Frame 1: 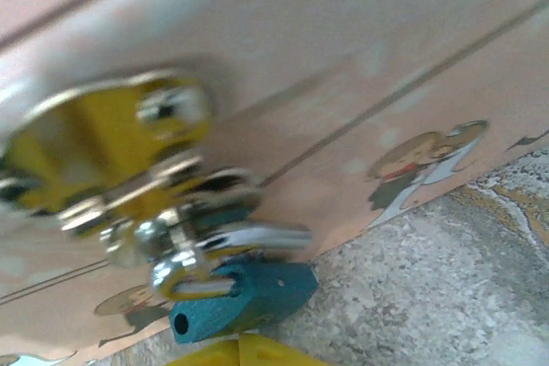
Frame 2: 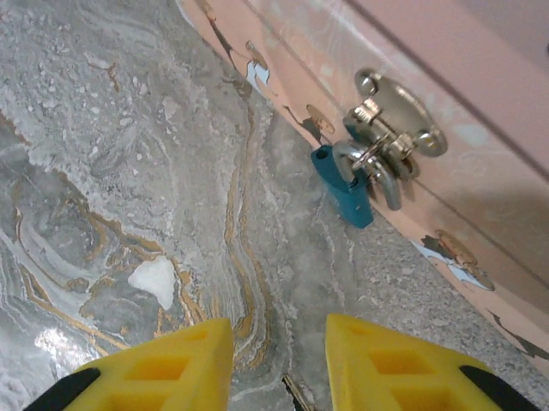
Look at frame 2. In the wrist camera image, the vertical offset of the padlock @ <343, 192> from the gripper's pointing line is 2.9 centimeters up.
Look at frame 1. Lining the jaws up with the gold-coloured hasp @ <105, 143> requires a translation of 1.6 centimeters to the left and 6.0 centimeters up.
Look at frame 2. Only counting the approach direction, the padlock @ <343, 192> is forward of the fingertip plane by 3.2 centimeters.
